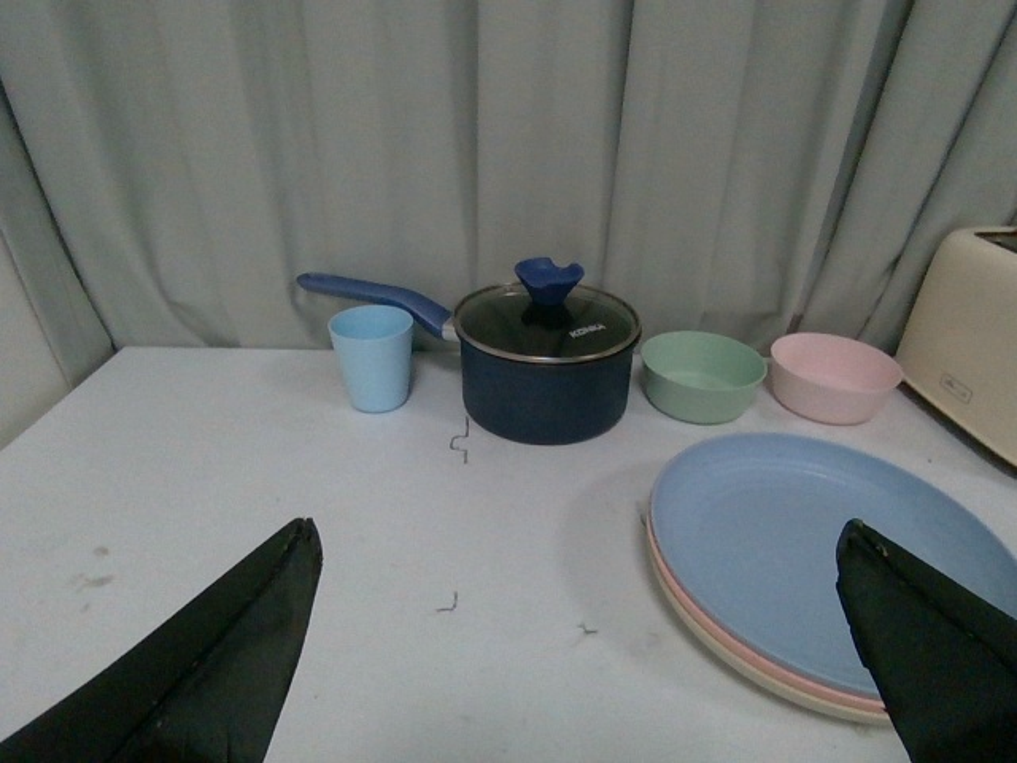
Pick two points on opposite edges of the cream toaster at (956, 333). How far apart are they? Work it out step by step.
Actual size ≈ 18.1 cm
Edge pixels: (956, 231), (956, 423)
Size in the image = 423 − 231 = 192 px
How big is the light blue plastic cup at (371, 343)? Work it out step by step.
Actual size ≈ 10.1 cm
Edge pixels: (371, 305), (371, 412)
Size in the image = 412 − 305 = 107 px
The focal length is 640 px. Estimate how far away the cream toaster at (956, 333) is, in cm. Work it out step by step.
Depth = focal length × actual size ÷ size in the image = 640 × 18.1 ÷ 192 = 60.3 cm
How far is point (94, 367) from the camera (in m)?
0.672
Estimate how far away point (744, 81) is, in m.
0.533
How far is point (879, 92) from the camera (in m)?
0.557
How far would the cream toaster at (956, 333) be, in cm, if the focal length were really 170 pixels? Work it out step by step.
Depth = focal length × actual size ÷ size in the image = 170 × 18.1 ÷ 192 = 16.0 cm
